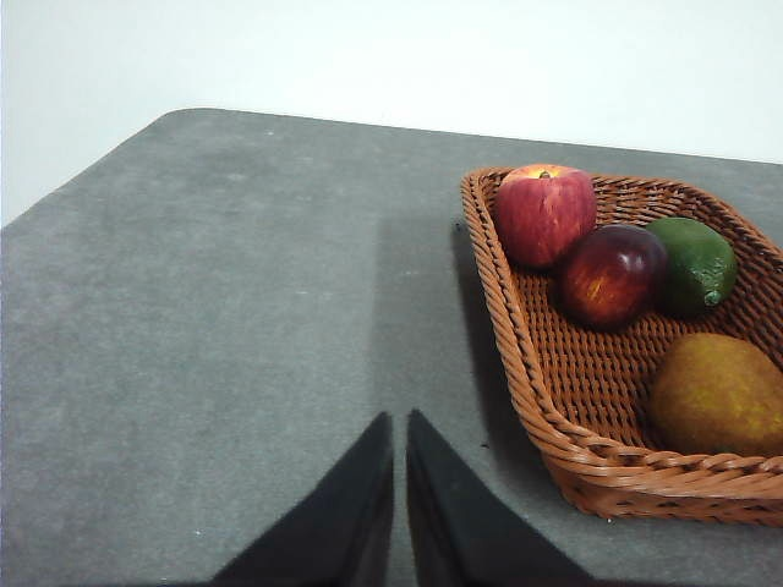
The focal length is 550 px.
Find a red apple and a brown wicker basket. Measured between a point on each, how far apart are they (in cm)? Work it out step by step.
Red apple: pixel (545, 202), depth ≈ 36.1 cm
Brown wicker basket: pixel (578, 382), depth ≈ 30.3 cm
Gap in the image plane ≈ 10.8 cm
Depth gap = 36.1 − 30.3 = 5.8 cm
Straight-line distance = √(gap in the image plane² + depth gap²) = √(10.8² + 5.8²) = 12.3 cm
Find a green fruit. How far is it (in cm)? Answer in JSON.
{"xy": [700, 280], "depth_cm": 33.6}
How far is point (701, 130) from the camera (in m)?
0.710
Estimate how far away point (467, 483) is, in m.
0.089
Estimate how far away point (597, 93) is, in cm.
68.4
